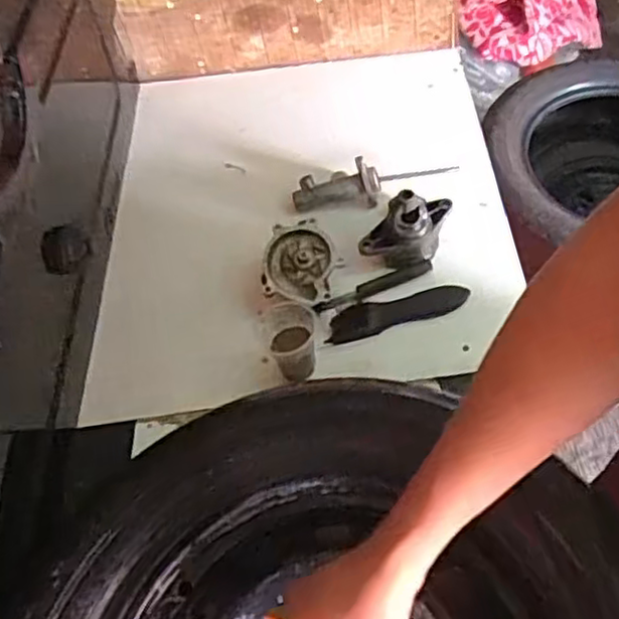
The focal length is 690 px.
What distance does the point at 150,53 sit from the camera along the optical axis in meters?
1.154

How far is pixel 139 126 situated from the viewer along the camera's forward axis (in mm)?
1094

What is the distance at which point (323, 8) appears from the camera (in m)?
1.096

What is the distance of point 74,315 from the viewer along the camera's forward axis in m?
0.881

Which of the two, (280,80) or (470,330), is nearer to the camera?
(470,330)

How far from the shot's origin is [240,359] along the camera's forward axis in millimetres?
899

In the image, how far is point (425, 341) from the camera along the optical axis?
864 millimetres

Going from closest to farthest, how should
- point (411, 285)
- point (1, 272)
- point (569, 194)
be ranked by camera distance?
point (1, 272), point (411, 285), point (569, 194)

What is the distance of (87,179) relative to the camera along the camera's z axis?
972 mm

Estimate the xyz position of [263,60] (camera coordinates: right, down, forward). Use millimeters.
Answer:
(-80, -429, 1177)

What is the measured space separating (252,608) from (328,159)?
0.652 m

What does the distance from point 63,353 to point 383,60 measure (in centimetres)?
69.2

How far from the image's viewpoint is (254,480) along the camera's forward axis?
2.056 feet

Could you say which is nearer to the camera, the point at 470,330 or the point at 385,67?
the point at 470,330

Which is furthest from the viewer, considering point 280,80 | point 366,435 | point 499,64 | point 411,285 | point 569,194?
point 499,64

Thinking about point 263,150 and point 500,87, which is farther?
point 500,87

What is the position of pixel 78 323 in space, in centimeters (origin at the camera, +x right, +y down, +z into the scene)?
(-27.4, 1.3, 88.7)

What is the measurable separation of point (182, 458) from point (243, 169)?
531 millimetres

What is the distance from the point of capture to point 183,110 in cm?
113.0

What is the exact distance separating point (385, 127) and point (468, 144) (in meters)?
0.145

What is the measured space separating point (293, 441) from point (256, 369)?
0.269 metres

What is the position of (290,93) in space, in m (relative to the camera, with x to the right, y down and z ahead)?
(-0.032, -0.368, 1.161)

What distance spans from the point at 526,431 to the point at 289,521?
0.291 m
